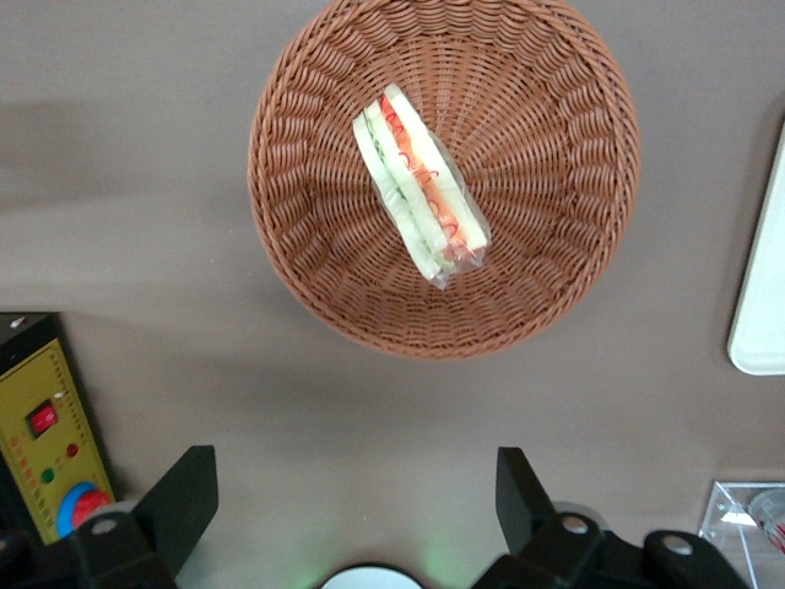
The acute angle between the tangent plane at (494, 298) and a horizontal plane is 54 degrees.
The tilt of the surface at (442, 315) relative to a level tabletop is 59 degrees.
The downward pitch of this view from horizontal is 66 degrees.
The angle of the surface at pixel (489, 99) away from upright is 87 degrees.
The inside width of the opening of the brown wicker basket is 28 centimetres.
